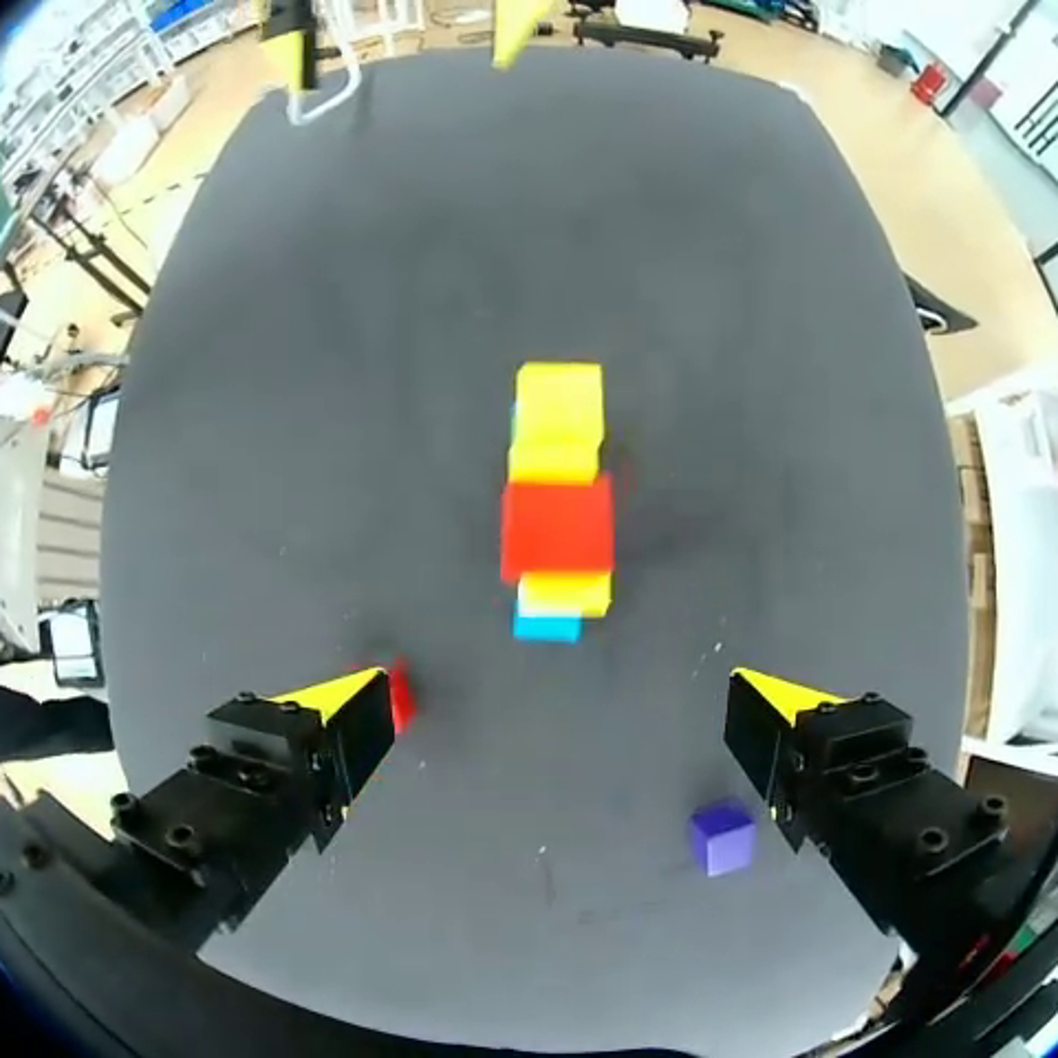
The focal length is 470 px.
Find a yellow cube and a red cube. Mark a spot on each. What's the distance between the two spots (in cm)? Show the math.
Yellow cube: pixel (545, 594), depth ≈ 15.7 cm
Red cube: pixel (558, 530), depth ≈ 14.8 cm
Difference across the image ≈ 2.3 cm
Depth difference = 15.7 - 14.8 = 0.9 cm
Total distance = √(difference across the image² + depth difference²) = √(2.3² + 0.9²) = 2.5 cm
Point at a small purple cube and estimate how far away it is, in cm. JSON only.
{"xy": [721, 827], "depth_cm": 20.8}
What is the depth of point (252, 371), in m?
0.24
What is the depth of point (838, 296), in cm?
28.9
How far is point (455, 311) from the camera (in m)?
0.26
